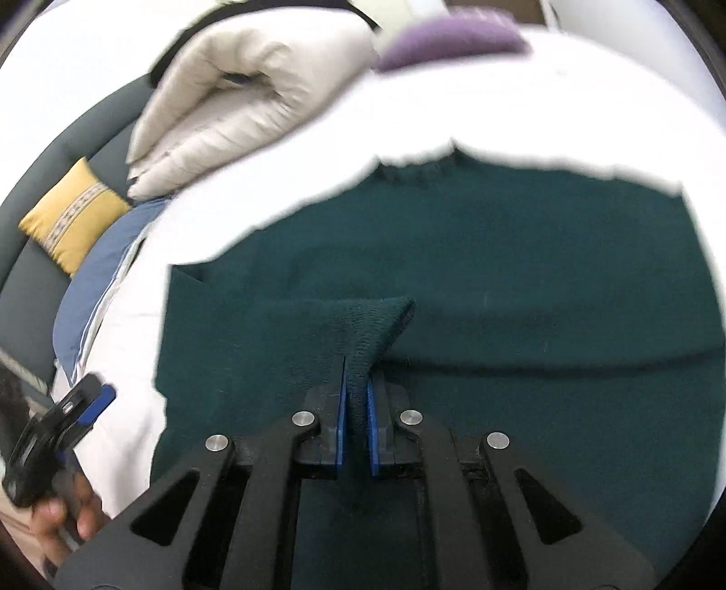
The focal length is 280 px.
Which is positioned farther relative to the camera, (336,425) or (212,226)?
(212,226)

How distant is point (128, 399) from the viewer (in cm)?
28.4

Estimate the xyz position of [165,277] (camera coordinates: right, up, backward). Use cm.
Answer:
(-33.6, 3.2, -42.2)

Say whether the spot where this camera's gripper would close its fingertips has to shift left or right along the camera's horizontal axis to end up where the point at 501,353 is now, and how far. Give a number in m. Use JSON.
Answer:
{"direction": "right", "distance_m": 0.077}

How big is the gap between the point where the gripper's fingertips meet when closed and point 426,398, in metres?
0.042

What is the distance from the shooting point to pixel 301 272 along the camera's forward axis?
234 millimetres

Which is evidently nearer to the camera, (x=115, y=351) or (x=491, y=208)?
(x=491, y=208)

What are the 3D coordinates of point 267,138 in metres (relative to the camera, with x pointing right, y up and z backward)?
(-0.208, 0.371, -0.574)

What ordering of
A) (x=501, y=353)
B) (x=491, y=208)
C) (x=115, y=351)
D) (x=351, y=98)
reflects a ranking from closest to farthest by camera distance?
(x=501, y=353)
(x=491, y=208)
(x=115, y=351)
(x=351, y=98)

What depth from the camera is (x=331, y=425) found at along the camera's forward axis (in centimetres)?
8.1

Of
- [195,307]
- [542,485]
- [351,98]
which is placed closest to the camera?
[542,485]

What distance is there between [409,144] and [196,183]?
0.661 metres

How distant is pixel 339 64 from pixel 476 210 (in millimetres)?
716

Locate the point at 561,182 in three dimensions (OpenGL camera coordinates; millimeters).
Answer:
(183, 99, -185)

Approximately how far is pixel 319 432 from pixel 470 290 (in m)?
0.128

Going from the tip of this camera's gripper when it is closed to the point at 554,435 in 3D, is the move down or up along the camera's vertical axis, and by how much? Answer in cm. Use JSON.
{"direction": "down", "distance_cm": 3.2}

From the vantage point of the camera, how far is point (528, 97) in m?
0.289

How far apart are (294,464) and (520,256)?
17.7 cm

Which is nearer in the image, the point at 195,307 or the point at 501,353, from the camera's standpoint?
the point at 501,353

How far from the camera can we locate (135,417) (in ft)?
0.844

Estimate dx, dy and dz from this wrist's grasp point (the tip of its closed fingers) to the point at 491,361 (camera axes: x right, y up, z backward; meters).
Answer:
(0.071, 0.001, -0.005)

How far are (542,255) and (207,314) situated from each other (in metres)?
0.285

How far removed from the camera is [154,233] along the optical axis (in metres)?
0.640

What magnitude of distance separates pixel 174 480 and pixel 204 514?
1.6 cm

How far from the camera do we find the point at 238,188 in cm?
48.3

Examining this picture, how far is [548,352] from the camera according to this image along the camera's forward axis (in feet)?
0.402

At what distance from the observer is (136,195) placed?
2.541 ft
